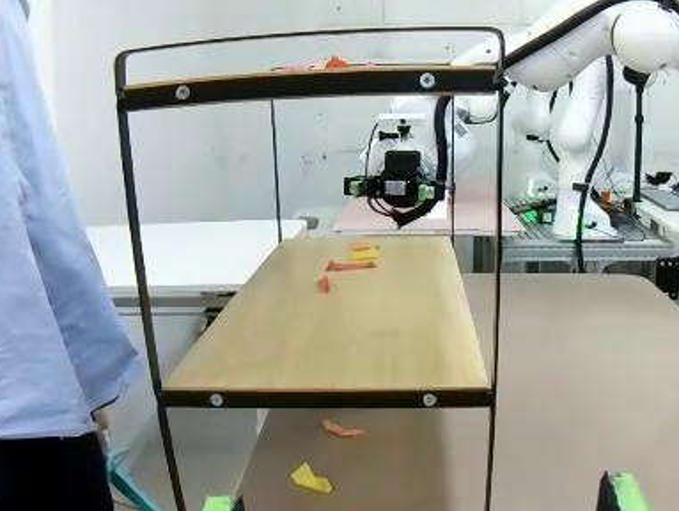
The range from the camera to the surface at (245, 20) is 348 centimeters.
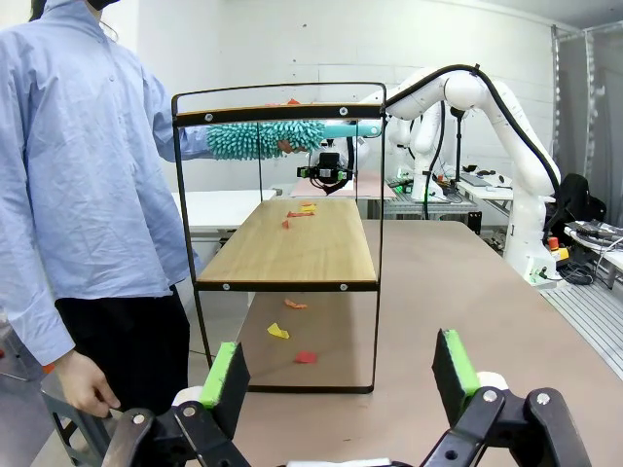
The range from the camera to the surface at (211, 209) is 138 centimeters.
